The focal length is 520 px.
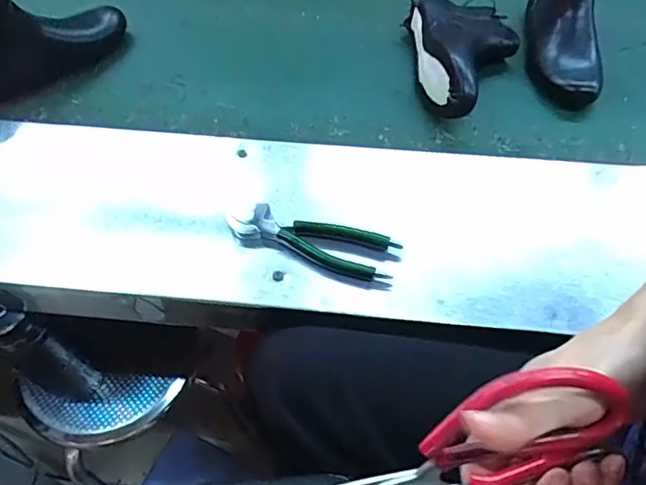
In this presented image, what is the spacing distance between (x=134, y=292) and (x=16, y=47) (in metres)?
0.451

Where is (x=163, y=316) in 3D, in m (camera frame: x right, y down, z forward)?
(-0.168, 0.079, 0.548)

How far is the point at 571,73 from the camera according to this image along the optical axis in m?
0.701

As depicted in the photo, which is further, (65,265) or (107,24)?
(107,24)

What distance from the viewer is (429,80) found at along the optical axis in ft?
2.328

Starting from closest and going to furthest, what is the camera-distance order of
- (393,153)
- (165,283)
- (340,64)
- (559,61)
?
(165,283) < (393,153) < (559,61) < (340,64)

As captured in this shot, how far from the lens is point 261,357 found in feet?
1.614

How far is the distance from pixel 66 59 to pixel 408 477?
747 mm

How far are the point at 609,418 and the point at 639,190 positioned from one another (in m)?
0.458

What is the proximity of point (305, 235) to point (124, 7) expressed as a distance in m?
0.567

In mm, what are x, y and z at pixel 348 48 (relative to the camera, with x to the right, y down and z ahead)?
(41, -312, 832)

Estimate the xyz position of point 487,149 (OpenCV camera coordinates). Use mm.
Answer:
(208, -118, 654)

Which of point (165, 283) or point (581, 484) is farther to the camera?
point (165, 283)

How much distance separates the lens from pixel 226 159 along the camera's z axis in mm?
643

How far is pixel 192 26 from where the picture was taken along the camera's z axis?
2.732 ft

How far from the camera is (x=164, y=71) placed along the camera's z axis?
0.767 m

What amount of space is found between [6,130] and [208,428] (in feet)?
2.595

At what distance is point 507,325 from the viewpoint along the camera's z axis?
50.5 centimetres

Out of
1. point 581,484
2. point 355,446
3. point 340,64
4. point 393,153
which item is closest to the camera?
point 581,484

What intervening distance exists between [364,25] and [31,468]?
0.882 meters

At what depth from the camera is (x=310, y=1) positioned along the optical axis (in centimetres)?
87.8

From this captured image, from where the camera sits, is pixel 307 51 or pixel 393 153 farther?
pixel 307 51

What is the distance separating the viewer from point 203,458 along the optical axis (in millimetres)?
944
